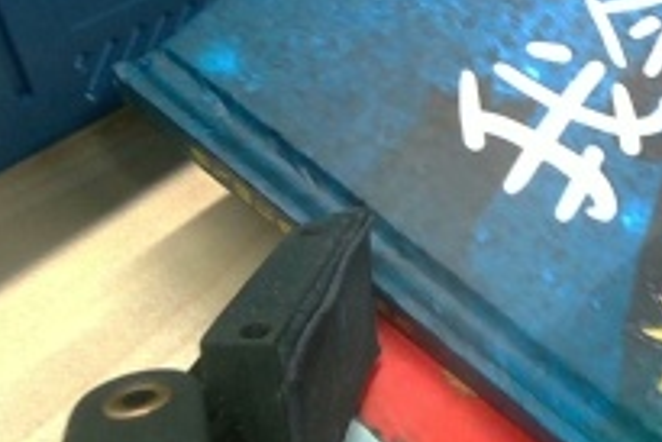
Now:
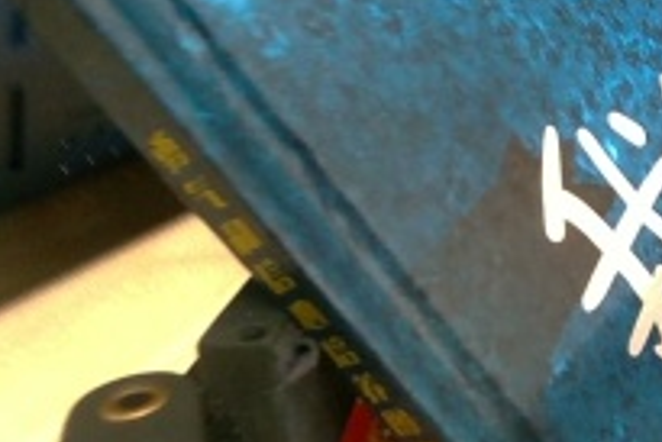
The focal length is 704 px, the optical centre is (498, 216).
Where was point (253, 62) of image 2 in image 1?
moved
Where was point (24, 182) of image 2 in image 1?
[45, 114]
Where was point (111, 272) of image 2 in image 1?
[158, 203]
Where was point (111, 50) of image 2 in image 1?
moved
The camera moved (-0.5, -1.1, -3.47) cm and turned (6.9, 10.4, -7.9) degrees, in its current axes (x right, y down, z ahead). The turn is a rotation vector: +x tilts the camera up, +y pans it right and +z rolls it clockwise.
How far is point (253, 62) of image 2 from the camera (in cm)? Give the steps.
In image 1: it moved, so can't triangulate
Depth by eye ≈ 6.3 cm
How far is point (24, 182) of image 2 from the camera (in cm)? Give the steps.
In image 1: (45, 114)
Lens distortion: small
Corrected for the turn = (45, 114) rotated by (-6.9, -10.4, 7.9) degrees = (-135, 112)
Disparity in x = -135 − 24 = -159 px
Pixels from centre = -135 − 498 = -633 px
Depth = (focal length × move right − pixels from centre × move ahead) / disparity = (704 × (-0.5) − (-633) × (-3.47)) / (-159) = (-352 − 2196.51) / (-159) = -2548.51 / (-159) = 16.0 cm
